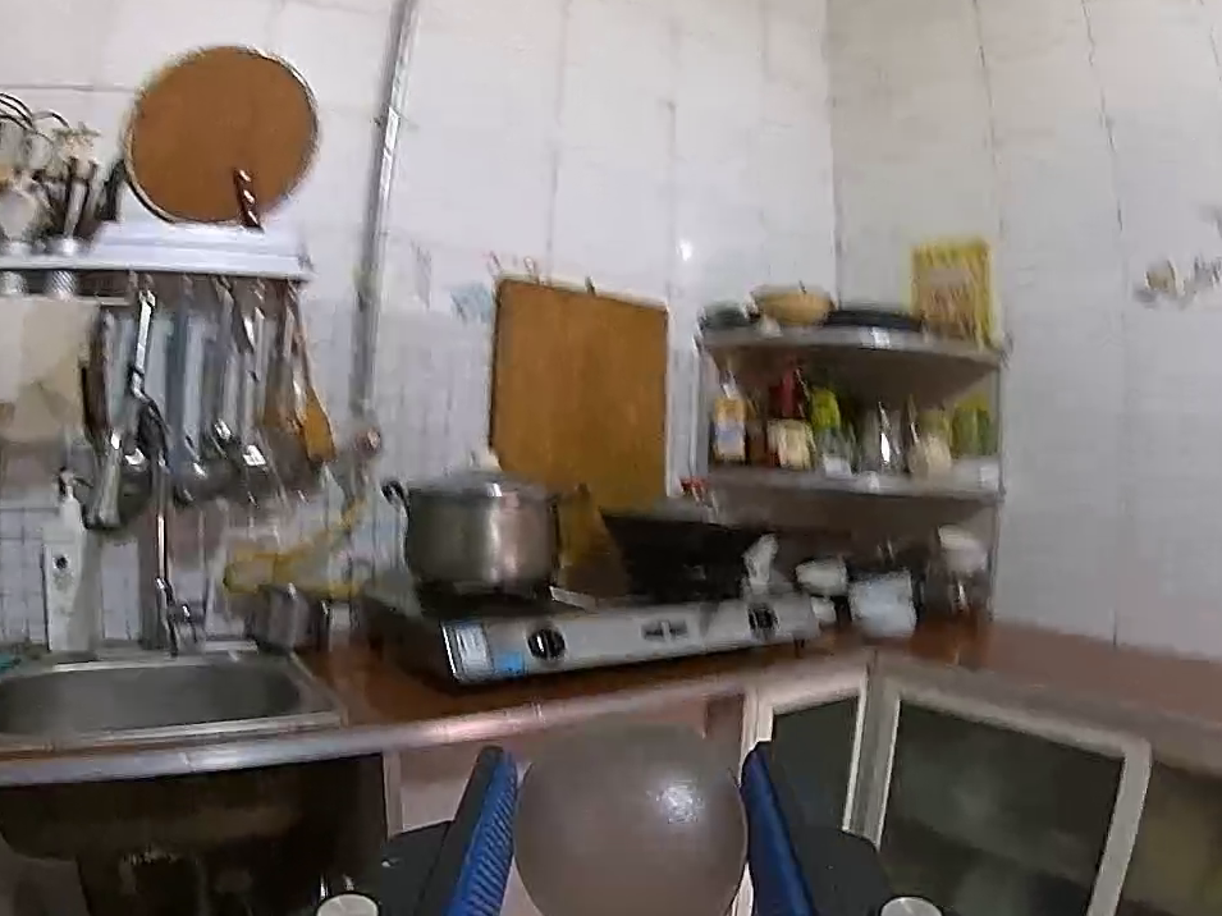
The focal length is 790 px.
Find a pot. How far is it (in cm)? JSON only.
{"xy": [480, 530], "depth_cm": 113.9}
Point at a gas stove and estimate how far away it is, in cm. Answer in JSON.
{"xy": [458, 640], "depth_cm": 100.2}
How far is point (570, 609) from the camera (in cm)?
115.3
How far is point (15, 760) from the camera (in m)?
0.62
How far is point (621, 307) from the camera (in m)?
1.68
